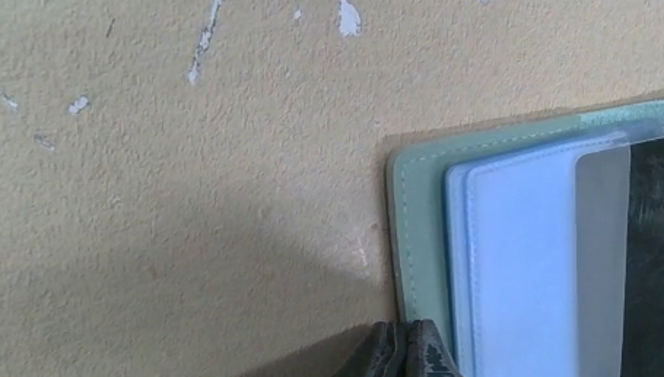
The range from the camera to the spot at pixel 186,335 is 131 mm.
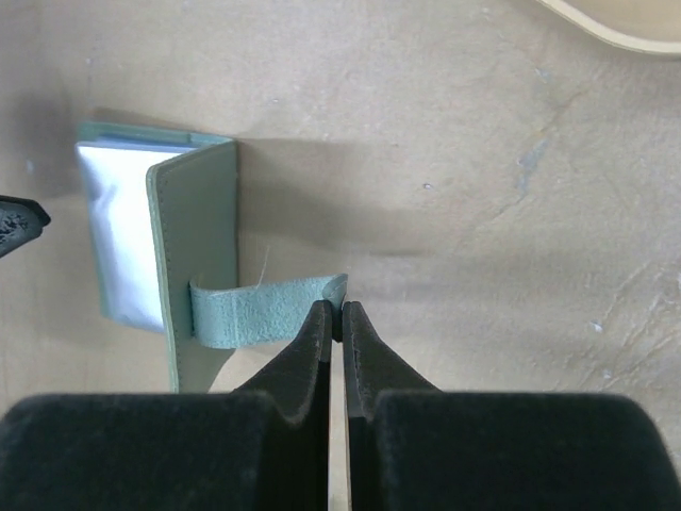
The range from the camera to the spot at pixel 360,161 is 182 mm.
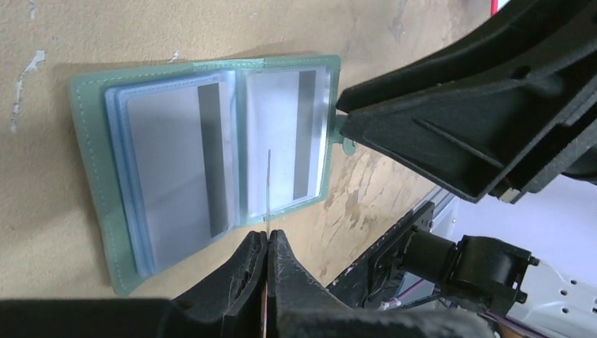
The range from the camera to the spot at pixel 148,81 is 148 mm.
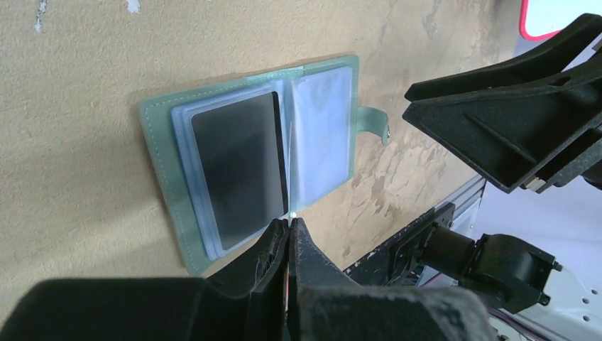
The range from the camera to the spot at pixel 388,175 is 333 mm.
